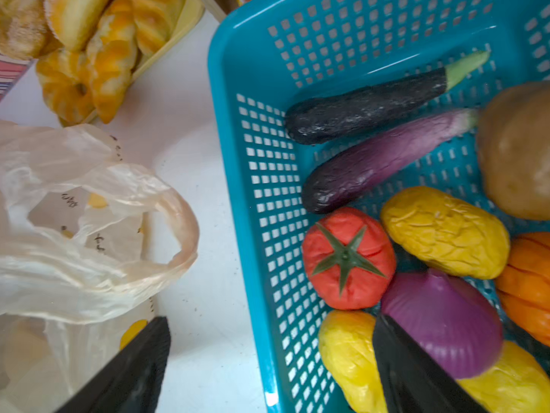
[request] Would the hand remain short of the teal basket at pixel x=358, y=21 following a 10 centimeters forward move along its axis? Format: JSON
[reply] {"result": true}
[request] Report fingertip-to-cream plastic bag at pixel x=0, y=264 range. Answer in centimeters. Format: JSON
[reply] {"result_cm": 15.9}
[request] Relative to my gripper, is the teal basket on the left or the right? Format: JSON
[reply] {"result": "right"}
